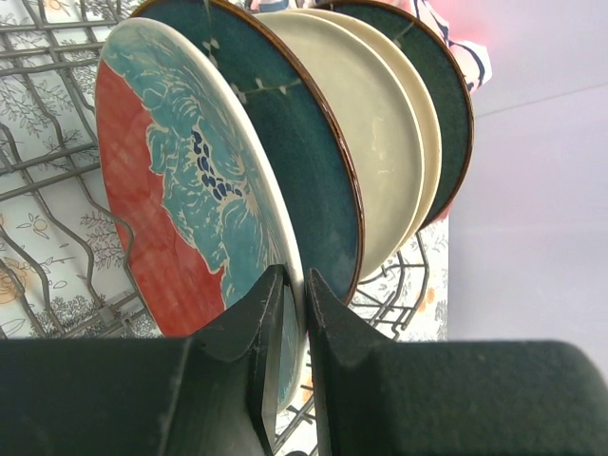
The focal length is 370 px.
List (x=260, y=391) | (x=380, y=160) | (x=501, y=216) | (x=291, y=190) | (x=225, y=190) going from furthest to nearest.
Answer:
(x=501, y=216)
(x=380, y=160)
(x=291, y=190)
(x=225, y=190)
(x=260, y=391)

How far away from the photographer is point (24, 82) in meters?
0.251

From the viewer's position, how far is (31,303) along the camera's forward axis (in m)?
0.249

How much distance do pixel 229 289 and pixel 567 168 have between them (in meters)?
0.692

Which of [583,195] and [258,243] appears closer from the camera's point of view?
[258,243]

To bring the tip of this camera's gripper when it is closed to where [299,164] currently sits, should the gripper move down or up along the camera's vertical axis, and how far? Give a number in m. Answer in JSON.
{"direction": "up", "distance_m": 0.052}

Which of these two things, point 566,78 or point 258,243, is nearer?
point 258,243

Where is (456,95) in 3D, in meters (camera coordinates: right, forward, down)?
(0.116, 0.269, -0.099)

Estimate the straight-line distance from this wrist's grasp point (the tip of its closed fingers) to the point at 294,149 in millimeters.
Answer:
72

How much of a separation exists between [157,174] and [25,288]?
0.404 feet

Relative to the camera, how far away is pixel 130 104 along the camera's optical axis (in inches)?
8.22

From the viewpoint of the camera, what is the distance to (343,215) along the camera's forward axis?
17.3cm

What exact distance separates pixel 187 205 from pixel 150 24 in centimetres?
9.4

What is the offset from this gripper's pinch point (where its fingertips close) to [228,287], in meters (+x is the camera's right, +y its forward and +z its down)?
(-0.036, 0.054, 0.013)

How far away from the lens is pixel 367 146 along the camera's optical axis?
0.830 ft

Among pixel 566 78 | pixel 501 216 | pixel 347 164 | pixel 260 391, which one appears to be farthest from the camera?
pixel 501 216

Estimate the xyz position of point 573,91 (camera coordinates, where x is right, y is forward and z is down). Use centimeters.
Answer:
(49.3, 65.5, -24.9)

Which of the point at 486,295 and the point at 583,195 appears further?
the point at 486,295

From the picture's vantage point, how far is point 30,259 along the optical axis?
0.745 feet

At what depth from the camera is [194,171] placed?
0.198m

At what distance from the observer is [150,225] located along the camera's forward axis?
252 millimetres

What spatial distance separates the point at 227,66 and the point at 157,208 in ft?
0.331

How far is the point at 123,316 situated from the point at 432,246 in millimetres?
551

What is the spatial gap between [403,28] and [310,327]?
0.809ft

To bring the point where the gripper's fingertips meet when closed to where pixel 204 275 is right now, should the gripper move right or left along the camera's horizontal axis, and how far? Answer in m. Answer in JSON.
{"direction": "left", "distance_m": 0.053}

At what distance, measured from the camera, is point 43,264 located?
0.255 m

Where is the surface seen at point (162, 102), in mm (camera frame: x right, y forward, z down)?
(-69, 190, -66)
